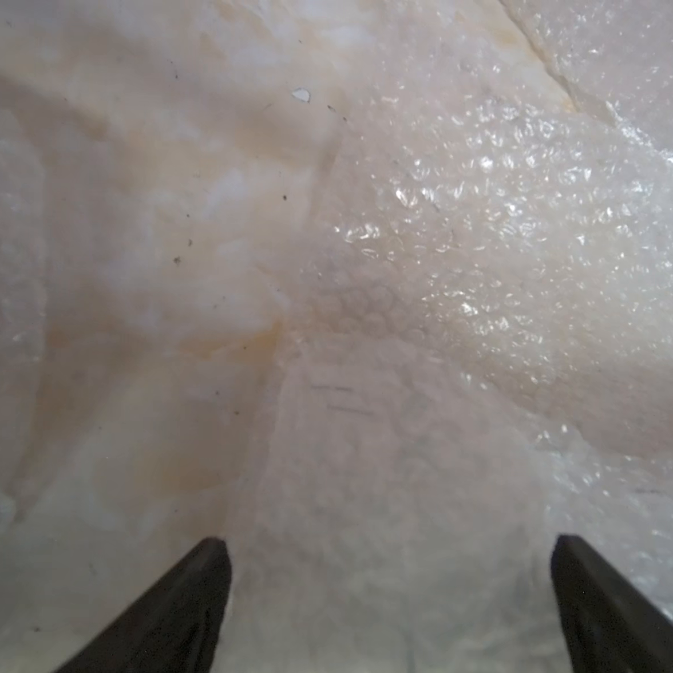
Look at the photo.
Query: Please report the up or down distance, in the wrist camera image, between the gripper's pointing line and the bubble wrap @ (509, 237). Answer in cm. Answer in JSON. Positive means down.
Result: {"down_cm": -4.5}
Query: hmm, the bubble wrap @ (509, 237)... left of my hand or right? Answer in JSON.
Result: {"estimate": "right"}
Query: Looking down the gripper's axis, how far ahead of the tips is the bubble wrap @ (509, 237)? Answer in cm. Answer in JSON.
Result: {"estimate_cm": 12.5}
